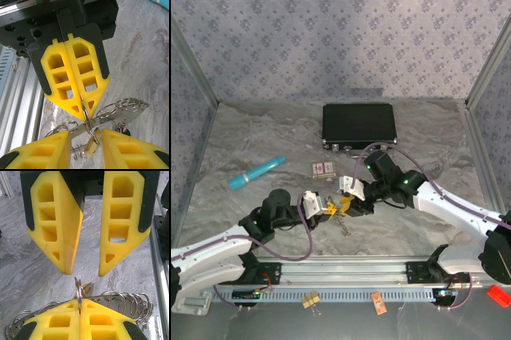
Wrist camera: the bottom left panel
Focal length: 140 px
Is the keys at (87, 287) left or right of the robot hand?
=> right
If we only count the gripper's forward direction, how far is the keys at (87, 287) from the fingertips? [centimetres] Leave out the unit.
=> 14.5
